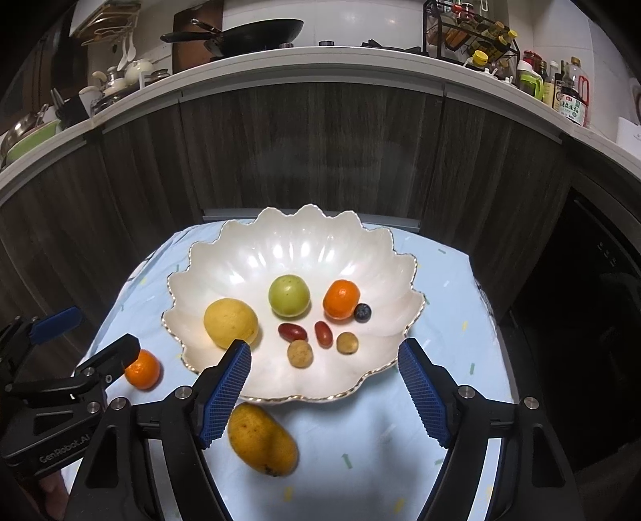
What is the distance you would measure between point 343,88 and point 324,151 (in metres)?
0.146

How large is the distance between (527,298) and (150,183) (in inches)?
46.70

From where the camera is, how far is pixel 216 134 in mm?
461

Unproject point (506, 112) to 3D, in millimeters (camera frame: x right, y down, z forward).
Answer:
(393, -353, 331)

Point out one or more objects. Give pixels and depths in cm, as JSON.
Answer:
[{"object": "blueberry", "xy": [363, 311], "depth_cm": 27.5}, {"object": "lemon", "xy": [231, 323], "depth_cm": 22.1}, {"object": "mango", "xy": [263, 439], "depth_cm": 16.0}, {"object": "green fruit", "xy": [289, 295], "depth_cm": 26.5}, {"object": "scalloped white bowl", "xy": [305, 241], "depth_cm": 35.6}]

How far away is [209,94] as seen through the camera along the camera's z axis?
15.41 inches

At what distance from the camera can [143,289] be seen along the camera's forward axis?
312 millimetres

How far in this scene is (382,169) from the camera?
492 millimetres

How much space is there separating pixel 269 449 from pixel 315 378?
87 mm

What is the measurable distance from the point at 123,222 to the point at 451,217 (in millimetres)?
1040

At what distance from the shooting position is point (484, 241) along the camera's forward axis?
56.8cm

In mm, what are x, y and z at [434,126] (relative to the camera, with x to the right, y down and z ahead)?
(226, -308, 404)

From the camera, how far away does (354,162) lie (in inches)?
19.30

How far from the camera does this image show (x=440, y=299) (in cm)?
30.9

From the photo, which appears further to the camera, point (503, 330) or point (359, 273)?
point (503, 330)

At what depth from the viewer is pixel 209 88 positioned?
1.248 ft

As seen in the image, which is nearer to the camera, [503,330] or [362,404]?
[362,404]

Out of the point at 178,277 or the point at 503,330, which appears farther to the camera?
the point at 503,330
